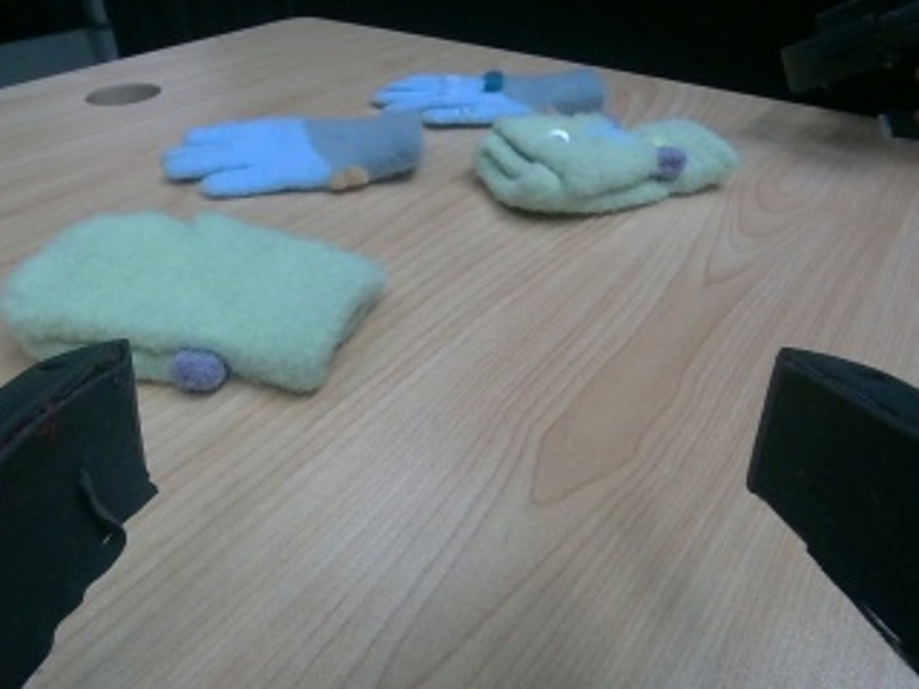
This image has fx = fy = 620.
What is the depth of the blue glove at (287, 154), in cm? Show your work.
Physical size ≈ 12.7 cm
Endpoints: (165, 163), (420, 145)
Size in the image = √((420 − 165)² + (163 − 145)²) = 256 px
Depth = focal length × physical size / size in the image = 620 × 12.7 / 256 = 30.8 cm
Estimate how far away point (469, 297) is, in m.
0.23
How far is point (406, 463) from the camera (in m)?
0.17
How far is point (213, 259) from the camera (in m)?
0.21
